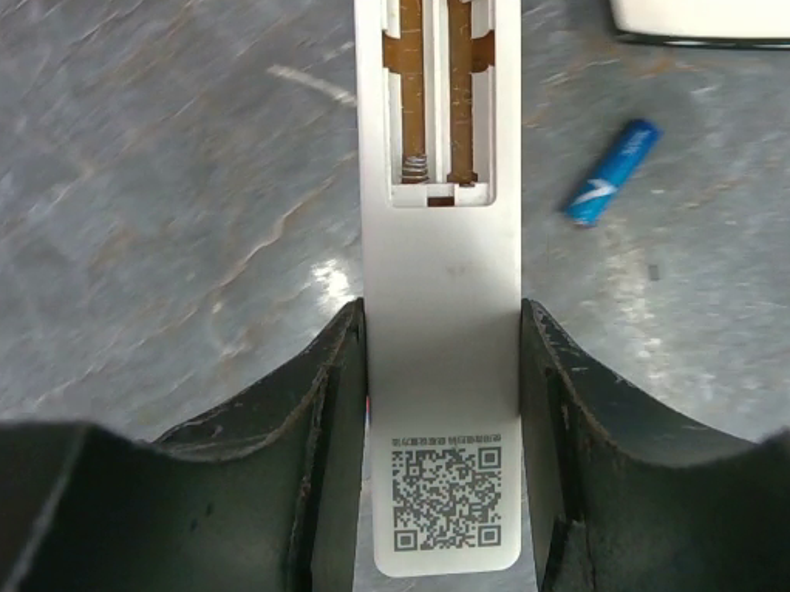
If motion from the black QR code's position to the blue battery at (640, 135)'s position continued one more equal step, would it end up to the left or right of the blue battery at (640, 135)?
right
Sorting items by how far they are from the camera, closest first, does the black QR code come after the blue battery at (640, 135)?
no
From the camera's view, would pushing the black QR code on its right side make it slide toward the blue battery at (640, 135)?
no
